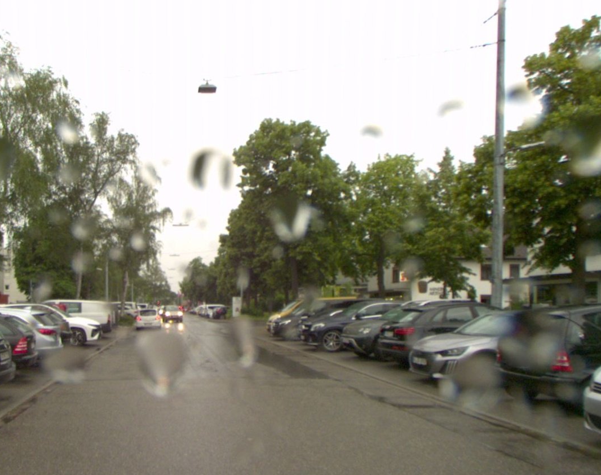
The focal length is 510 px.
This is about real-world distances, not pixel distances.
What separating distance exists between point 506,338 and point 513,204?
1146 centimetres

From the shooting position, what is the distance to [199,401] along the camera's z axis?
27.7 ft

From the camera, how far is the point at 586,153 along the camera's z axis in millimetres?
19882

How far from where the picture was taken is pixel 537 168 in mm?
19264

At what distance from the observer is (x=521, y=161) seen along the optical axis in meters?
20.1

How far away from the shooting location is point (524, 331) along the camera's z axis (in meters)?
8.69

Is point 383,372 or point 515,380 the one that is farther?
point 383,372

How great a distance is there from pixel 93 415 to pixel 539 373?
6695 millimetres

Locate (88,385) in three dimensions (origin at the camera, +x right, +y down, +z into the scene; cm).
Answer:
(-450, 310, 992)

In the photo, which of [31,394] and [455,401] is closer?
[31,394]

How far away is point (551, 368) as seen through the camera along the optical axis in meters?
8.34

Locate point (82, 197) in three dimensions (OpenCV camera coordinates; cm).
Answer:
(-1528, -296, 3392)

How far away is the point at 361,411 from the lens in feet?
27.8

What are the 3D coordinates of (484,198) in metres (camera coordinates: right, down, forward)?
(6.39, -1.28, 21.85)

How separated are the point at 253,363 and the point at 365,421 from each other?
23.7 ft

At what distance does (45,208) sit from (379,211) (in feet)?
70.0

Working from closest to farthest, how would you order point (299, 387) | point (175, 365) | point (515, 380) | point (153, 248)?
point (515, 380) → point (299, 387) → point (175, 365) → point (153, 248)

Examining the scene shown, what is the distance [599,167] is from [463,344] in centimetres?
1027

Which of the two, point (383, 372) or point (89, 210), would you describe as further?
point (89, 210)

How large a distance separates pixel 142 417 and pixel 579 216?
19.1 metres

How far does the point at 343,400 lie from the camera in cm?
940

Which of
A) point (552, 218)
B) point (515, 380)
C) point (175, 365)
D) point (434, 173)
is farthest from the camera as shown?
point (434, 173)

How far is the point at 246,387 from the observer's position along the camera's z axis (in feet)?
33.4
